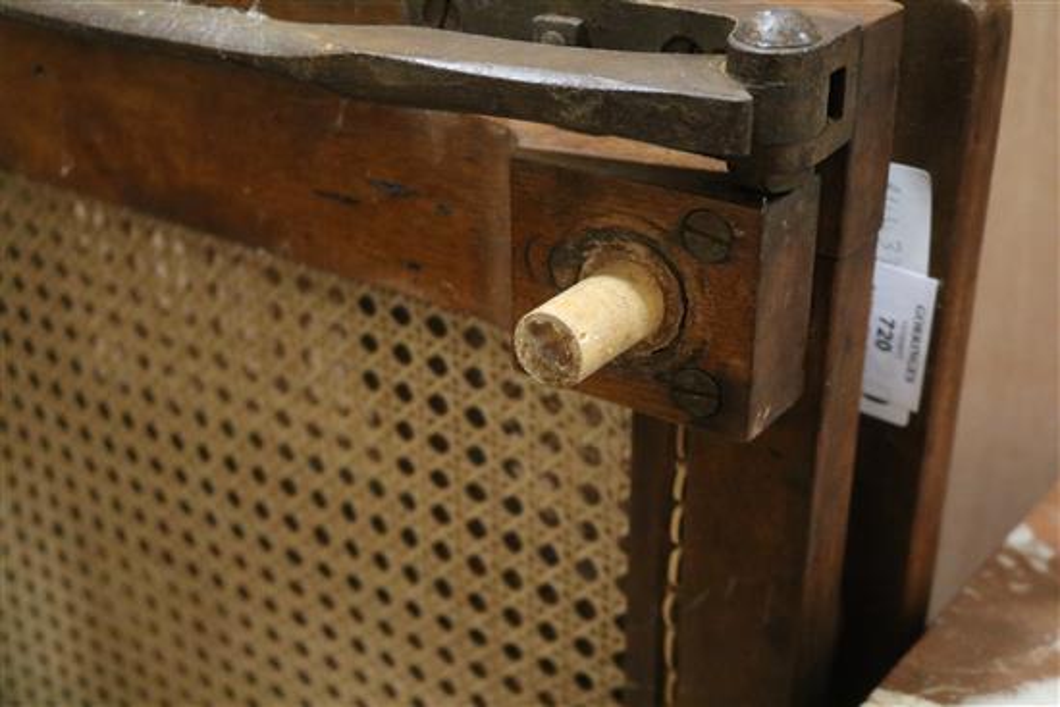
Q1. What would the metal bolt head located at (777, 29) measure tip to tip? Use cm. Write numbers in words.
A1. two centimetres

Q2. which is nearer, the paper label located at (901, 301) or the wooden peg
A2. the wooden peg

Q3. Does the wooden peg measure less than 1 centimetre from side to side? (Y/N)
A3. N

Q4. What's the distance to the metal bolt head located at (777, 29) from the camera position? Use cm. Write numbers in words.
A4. fifty-six centimetres

